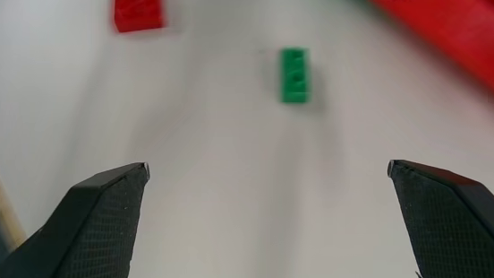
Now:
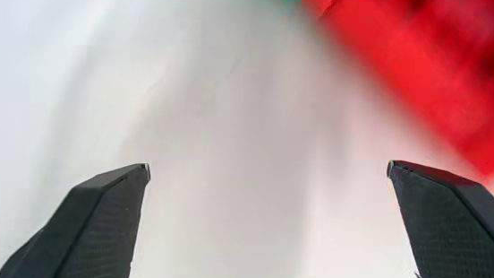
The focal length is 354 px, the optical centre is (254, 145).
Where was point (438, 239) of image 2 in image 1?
on the gripper
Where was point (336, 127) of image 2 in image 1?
[416, 95]
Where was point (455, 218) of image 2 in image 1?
on the gripper
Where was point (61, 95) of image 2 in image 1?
[162, 94]
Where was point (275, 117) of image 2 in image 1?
[358, 92]
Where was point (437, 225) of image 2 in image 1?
on the gripper
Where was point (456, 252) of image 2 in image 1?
on the gripper
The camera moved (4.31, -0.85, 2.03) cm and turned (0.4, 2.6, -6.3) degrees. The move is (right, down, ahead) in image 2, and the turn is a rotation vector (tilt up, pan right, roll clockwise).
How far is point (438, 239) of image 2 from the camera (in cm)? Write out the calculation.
In image 1: it moves with the camera, so can't triangulate
Depth by eye ~ 7.7 cm
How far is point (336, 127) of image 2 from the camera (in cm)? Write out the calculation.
In image 1: (416, 95)
Lens distortion: small
Corrected for the turn = (416, 95) rotated by (-0.4, -2.6, 6.3) degrees = (401, 115)
Shift in x = 401 - 336 = 65 px
Pixels from centre = 401 - 254 = 147 px
Depth = (focal length * move right - pixels from centre * move ahead) / shift = (354 * 4.31 - 147 * 2.03) / 65 = (1525.74 - 298.41) / 65 = 1227.33 / 65 = 18.9 cm
